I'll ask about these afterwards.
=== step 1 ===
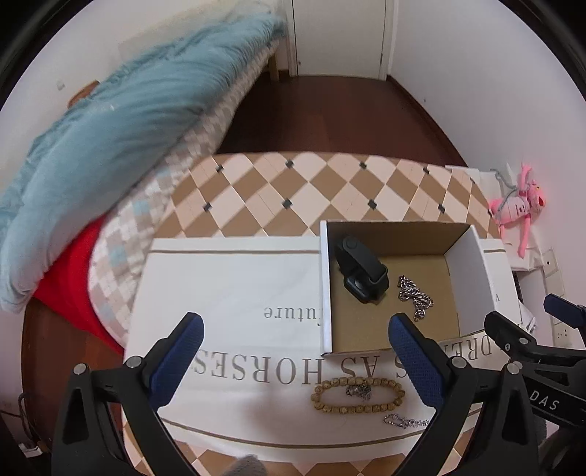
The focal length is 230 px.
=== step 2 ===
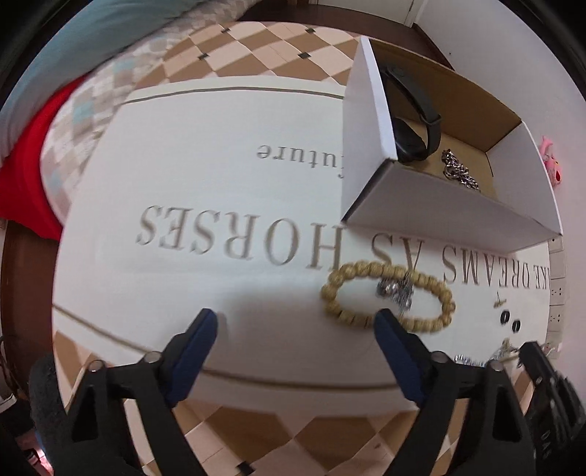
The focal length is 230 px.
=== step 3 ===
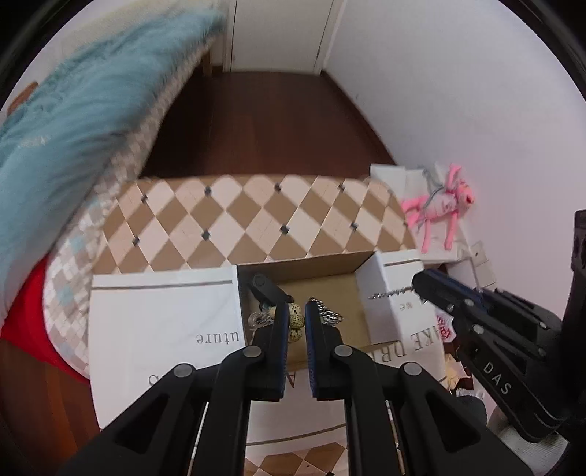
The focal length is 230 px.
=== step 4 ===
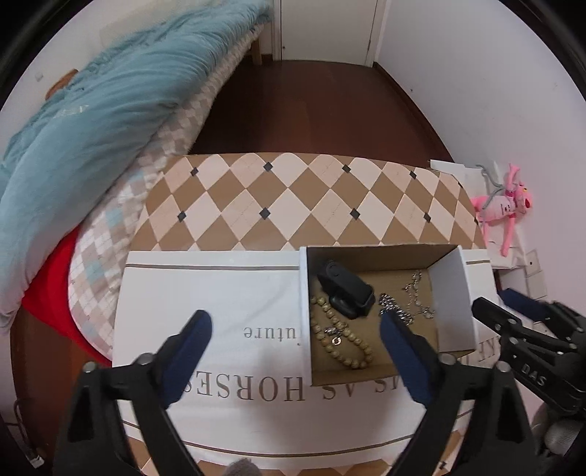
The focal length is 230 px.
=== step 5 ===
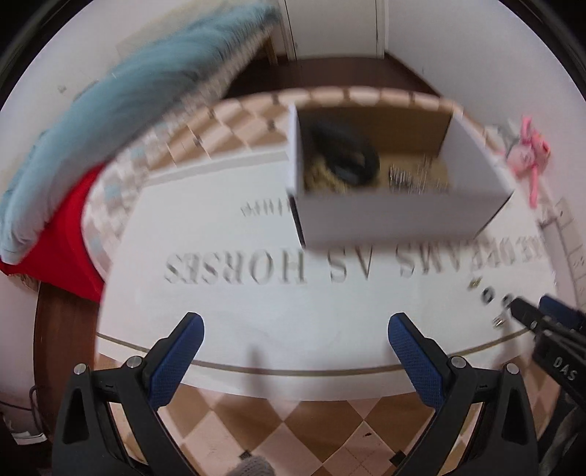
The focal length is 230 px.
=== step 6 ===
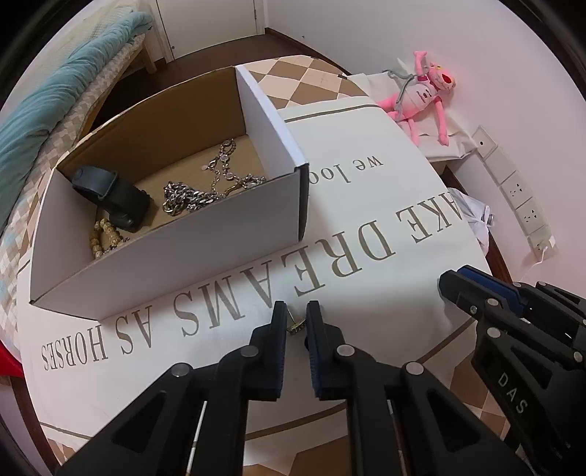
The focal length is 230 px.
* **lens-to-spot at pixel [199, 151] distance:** 17 centimeters
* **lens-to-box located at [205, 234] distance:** 9 centimeters
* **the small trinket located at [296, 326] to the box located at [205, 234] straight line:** 7 centimeters
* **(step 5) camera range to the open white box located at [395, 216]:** 15 centimeters
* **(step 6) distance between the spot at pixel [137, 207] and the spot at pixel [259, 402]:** 16 centimeters
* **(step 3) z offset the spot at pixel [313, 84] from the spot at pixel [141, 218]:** 128 centimeters
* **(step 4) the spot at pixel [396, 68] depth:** 120 centimeters
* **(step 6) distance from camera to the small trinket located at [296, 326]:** 13 centimeters
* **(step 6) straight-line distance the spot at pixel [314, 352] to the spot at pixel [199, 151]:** 18 centimeters
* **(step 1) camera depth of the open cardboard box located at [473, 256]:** 20 centimeters
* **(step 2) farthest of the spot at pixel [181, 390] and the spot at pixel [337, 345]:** The spot at pixel [337, 345]
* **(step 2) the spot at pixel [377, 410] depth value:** 12 centimeters
